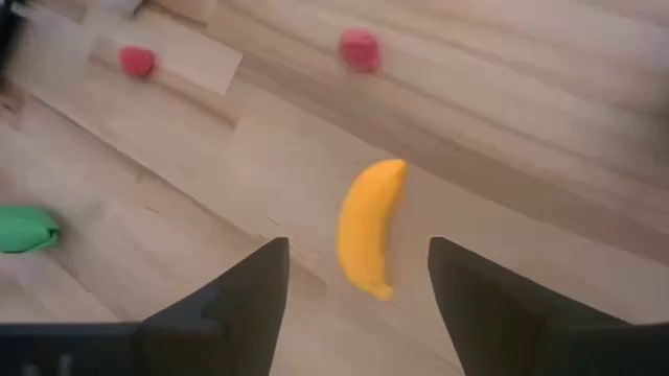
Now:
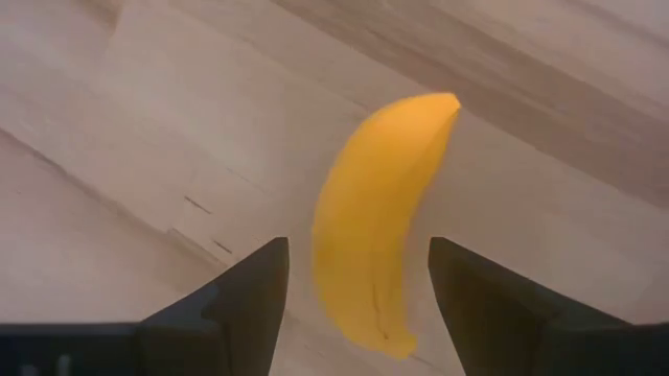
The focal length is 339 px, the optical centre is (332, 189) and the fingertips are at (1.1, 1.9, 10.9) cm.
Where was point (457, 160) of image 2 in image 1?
[416, 194]
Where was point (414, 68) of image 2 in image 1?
[392, 148]
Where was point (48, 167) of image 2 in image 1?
[189, 201]
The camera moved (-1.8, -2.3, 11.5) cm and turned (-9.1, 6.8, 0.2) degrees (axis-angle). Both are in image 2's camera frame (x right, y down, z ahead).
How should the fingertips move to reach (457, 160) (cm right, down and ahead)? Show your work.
In image 1: (416, 194)
Lens distortion: small
Corrected for the turn = (416, 194) rotated by (9.1, -6.8, -0.2) degrees = (375, 140)
Shift in x = 375 − 457 = -82 px
Pixels from centre = 375 − 332 = 43 px
Depth = (focal length × move right − pixels from centre × move ahead) / shift = (339 × (-1.8) − 43 × 11.5) / (-82) = (-610.2 − 494.5) / (-82) = -1104.7 / (-82) = 13.5 cm
Right of the camera = (x − centre x) × depth / focal length = (457 − 332) × 13.5 / 339 = 5.0 cm
Down from the camera = (y − centre y) × depth / focal length = (160 − 189) × 13.5 / 339 = -1.2 cm
Offset = (right, down, depth) − fingertips = (5.0, -1.2, 13.5) − (1.1, 1.9, 10.9) = (3.9, -3.1, 2.6) cm
Between the fingers? no
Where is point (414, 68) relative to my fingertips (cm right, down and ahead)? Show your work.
In image 1: (392, 148)
Lens distortion: small
Corrected for the turn = (392, 148) rotated by (9.1, -6.8, -0.2) degrees = (352, 93)
Shift in x = 352 − 414 = -62 px
Pixels from centre = 352 − 332 = 20 px
Depth = (focal length × move right − pixels from centre × move ahead) / shift = (339 × (-1.8) − 20 × 11.5) / (-62) = (-610.2 − 230) / (-62) = -840.2 / (-62) = 13.6 cm
Right of the camera = (x − centre x) × depth / focal length = (414 − 332) × 13.6 / 339 = 3.3 cm
Down from the camera = (y − centre y) × depth / focal length = (68 − 189) × 13.6 / 339 = -4.9 cm
Offset = (right, down, depth) − fingertips = (3.3, -4.9, 13.6) − (1.1, 1.9, 10.9) = (2.2, -6.8, 2.7) cm
Between the fingers? no
